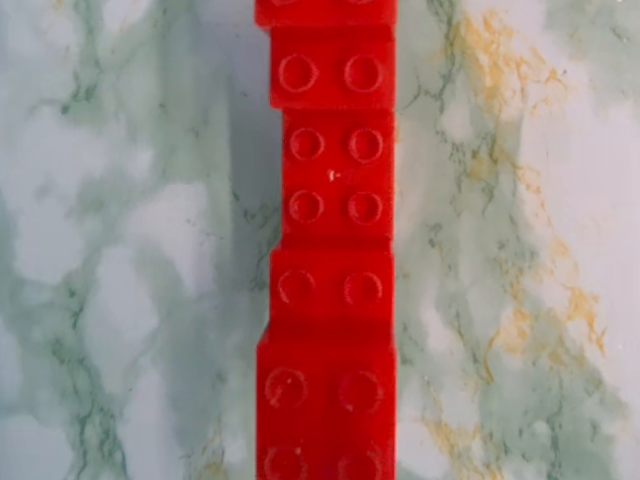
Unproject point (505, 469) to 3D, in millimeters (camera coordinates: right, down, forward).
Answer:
(61, 69, 232)

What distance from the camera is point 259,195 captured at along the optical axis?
22.5 cm

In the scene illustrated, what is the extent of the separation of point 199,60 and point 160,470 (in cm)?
13.5

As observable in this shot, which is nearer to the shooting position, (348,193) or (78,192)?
(348,193)

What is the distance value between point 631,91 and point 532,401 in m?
0.10

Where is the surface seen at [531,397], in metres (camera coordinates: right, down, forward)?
(0.069, 0.046, 0.227)

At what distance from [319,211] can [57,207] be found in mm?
115

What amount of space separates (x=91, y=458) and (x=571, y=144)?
0.19m

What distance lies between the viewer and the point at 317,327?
0.531 feet

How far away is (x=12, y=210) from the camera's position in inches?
9.14

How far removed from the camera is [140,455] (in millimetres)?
243

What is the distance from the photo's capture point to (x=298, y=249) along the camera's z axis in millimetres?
162

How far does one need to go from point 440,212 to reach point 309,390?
3.53 inches

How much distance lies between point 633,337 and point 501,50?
9.6 centimetres

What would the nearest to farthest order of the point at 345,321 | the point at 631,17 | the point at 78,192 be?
1. the point at 345,321
2. the point at 631,17
3. the point at 78,192

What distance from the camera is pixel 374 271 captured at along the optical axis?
0.16 metres

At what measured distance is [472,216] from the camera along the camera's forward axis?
22.0cm

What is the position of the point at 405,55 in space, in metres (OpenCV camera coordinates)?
(0.028, -0.057, 0.214)

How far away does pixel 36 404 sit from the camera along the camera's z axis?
0.24m

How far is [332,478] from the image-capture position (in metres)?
0.15

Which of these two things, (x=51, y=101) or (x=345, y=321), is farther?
(x=51, y=101)

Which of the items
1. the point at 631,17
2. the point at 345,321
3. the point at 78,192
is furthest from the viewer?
the point at 78,192
